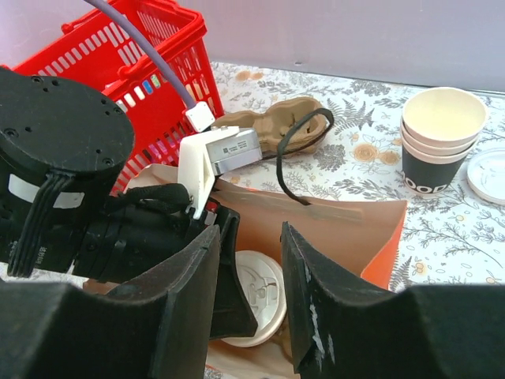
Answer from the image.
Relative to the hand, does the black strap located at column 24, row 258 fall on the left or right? The answer is left.
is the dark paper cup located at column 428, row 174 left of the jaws No
